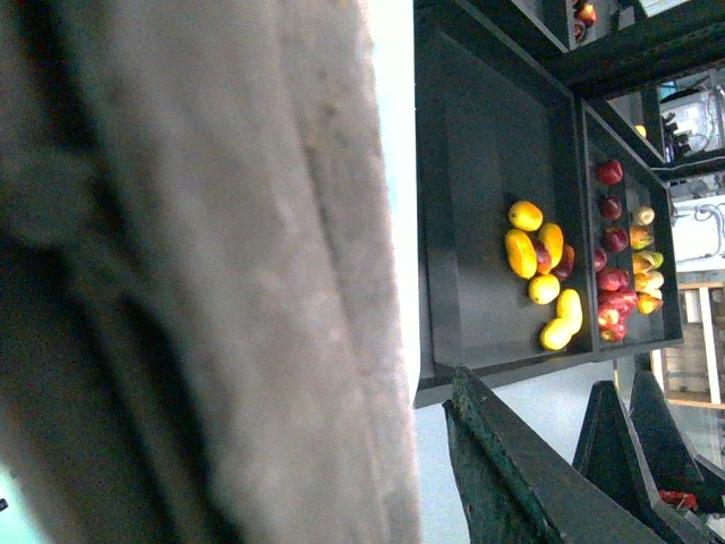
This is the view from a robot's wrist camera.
**Question:** camera to the spot at (467, 462) distance pls
In millimetres, please. Use a full sentence.
**Answer:** By my estimate, the spot at (467, 462) is 83 mm from the camera.

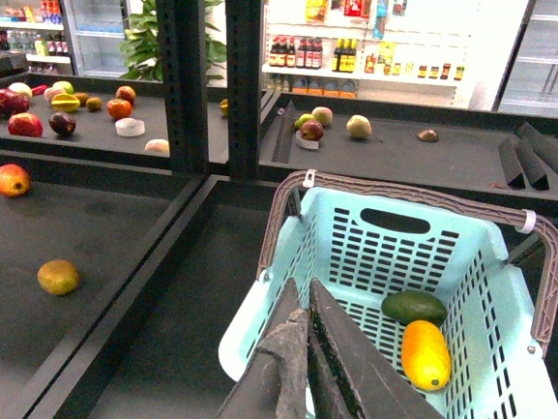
**Question:** camera to the mango at (425, 354) distance pls
In millimetres, please. Use a full sentence.
**Answer:** By my estimate, the mango at (425, 354) is 524 mm from the camera.

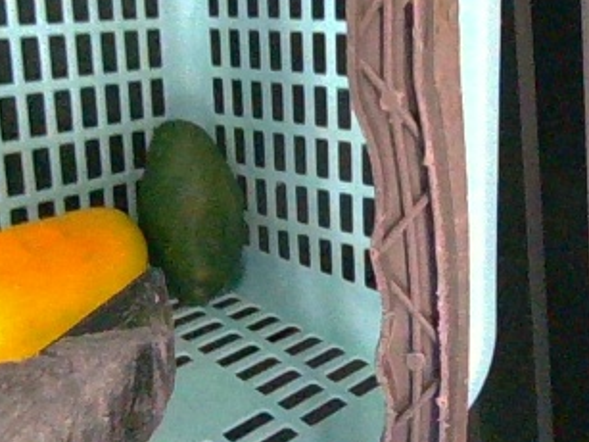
**Question:** camera to the handle at (405, 154) distance pls
In millimetres, please. Use a full sentence.
**Answer:** By my estimate, the handle at (405, 154) is 127 mm from the camera.

